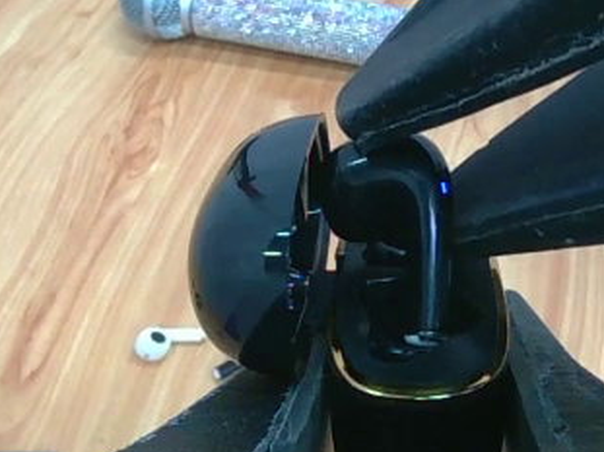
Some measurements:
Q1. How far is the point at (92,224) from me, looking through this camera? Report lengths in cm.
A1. 45.4 cm

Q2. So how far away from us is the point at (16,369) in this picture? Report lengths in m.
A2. 0.404 m

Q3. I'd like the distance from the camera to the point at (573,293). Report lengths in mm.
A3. 414 mm

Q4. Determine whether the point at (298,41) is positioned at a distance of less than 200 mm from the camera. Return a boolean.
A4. False

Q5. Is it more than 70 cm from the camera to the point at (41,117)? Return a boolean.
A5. False

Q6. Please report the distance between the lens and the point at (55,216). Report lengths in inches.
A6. 18.0 in

